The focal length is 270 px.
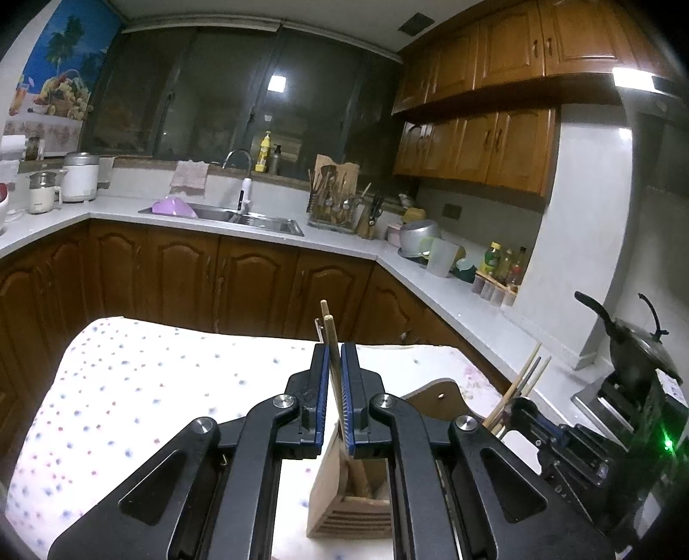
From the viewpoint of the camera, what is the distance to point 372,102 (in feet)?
5.267

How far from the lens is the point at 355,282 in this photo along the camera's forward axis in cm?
128.1

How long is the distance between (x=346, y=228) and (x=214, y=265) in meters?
0.818

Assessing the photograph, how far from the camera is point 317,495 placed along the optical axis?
184 millimetres

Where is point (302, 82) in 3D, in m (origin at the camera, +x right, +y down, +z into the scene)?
(-0.201, -1.392, 1.459)

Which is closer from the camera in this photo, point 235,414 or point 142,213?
point 235,414

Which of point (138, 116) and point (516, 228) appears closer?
point (516, 228)

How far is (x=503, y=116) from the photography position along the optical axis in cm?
79.5

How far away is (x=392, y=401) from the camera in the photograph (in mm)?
79

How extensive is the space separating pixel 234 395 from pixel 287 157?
163.4cm

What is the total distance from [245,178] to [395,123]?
1.168 meters

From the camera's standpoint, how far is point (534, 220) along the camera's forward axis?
94.4cm

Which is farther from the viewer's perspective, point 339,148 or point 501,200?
point 339,148

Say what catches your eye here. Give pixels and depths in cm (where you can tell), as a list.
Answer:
- chopstick (330,332): 12.6 cm
- holder (345,513)

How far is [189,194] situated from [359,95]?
135.3cm

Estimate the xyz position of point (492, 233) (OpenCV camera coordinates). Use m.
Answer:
(0.846, -0.262, 1.195)

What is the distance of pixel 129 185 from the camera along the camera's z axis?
1268 millimetres

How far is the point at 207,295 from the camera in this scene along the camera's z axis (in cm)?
112.8
